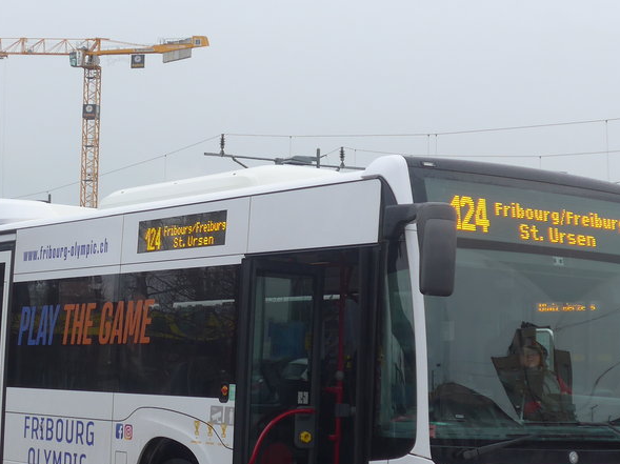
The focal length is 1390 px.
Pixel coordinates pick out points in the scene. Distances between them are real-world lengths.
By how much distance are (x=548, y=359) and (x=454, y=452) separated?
989 mm

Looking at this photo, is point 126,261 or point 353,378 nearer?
point 353,378

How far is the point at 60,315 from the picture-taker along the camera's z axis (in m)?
12.2

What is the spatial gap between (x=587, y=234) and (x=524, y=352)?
45.4 inches

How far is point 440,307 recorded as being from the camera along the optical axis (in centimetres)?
879

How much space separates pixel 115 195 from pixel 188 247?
201 cm

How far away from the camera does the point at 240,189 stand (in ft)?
34.2

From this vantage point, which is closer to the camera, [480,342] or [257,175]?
[480,342]

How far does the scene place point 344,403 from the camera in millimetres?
9333

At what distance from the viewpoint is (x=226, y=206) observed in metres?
10.5

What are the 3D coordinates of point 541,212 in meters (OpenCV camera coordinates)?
(1.56, -0.13, 9.55)

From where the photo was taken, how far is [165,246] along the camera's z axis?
11.0 meters

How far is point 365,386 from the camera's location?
29.0 feet

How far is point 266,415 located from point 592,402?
2.21 meters

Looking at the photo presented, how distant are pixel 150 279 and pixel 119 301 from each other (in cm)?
46

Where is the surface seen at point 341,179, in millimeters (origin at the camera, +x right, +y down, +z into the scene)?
(213, -358, 9541)

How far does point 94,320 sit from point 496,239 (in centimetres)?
400

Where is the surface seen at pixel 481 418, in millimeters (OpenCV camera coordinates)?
(1070, 1166, 8757)

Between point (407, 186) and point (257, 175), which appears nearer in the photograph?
point (407, 186)

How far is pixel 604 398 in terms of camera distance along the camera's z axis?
9.35 m

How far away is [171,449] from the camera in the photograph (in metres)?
10.7
